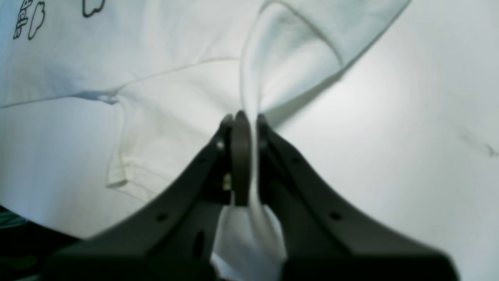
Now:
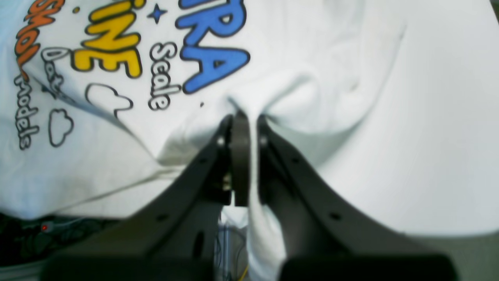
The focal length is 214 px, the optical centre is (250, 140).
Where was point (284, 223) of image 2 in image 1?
on the gripper
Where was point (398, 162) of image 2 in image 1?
out of view
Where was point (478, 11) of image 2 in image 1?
out of view
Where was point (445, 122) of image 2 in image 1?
out of view
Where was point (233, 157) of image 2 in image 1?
on the gripper
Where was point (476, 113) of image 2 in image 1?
out of view
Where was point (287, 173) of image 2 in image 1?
on the gripper
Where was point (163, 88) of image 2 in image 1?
moved
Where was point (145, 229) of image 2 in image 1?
on the gripper
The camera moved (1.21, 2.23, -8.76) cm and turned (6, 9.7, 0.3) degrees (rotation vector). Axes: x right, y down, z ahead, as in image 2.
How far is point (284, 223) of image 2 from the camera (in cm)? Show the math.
Same point in image 1: it moves with the camera, so can't triangulate
Depth by eye: about 8.3 cm
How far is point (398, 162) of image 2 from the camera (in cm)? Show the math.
Same point in image 1: out of view, so can't triangulate
Depth by eye: about 18.1 cm
